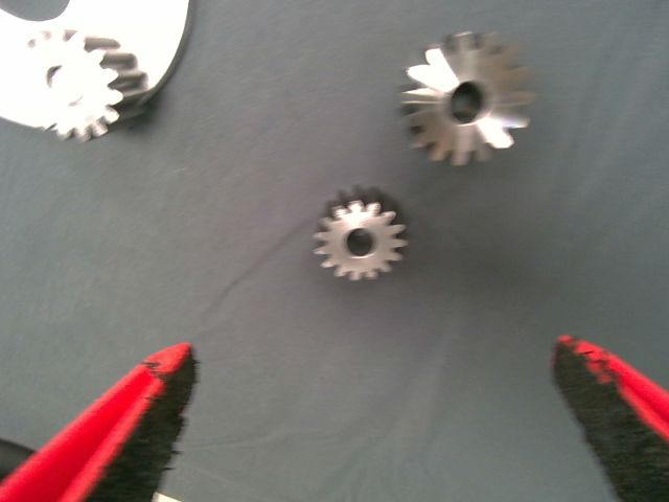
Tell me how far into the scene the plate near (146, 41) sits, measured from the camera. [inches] 6.8in.
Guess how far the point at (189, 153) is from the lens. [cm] 19.9cm.
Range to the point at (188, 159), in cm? 20.0cm.
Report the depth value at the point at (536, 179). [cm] 19.7cm.
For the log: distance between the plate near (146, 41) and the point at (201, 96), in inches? 1.2in.
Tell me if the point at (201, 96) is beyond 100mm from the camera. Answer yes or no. Yes.
